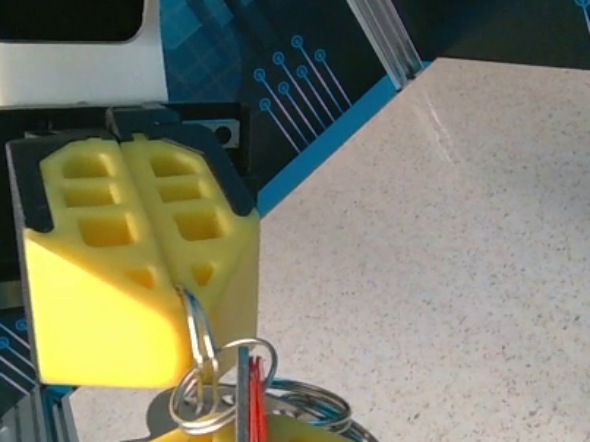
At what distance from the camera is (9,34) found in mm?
135

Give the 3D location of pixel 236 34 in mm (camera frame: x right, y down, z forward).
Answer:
(-81, -256, 787)

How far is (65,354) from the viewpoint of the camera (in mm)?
110

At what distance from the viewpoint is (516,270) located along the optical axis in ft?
1.666

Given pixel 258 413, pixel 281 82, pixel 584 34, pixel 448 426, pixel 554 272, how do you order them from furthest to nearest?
pixel 281 82, pixel 584 34, pixel 554 272, pixel 448 426, pixel 258 413

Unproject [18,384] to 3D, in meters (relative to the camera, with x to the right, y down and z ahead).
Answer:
(-0.397, 0.235, 0.785)

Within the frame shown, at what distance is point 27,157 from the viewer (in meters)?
0.125

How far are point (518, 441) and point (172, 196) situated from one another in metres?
0.363

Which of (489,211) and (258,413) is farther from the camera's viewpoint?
(489,211)

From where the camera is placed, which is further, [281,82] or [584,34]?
[281,82]

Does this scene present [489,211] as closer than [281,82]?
Yes

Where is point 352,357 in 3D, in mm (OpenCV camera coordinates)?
(52, 127, 533)

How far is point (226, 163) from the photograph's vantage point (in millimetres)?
141

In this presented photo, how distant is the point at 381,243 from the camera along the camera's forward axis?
0.625 m

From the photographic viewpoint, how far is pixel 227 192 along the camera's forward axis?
0.433ft

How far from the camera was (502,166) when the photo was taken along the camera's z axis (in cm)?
61.2

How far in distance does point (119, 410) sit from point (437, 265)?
401 millimetres

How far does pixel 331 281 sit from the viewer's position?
0.626 meters

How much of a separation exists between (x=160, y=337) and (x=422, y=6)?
787 millimetres

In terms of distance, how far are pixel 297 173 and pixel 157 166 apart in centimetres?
71.3

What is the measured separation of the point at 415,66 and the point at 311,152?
0.208 m

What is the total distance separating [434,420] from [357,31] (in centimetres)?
60.8

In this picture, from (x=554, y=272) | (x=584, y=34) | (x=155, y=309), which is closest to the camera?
(x=155, y=309)
